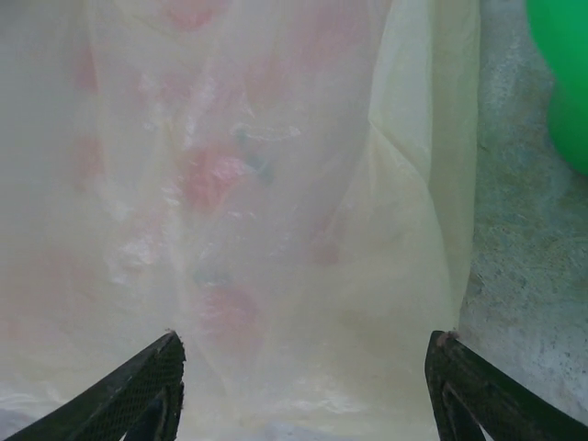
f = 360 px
**Question:** I need to center on the bag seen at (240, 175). Shift left or right?
[A] left
[B] right
**Answer:** A

**Question:** fingertips to the bag, forward component along the gripper's axis only?
[A] 0.134 m
[B] 0.080 m
**Answer:** A

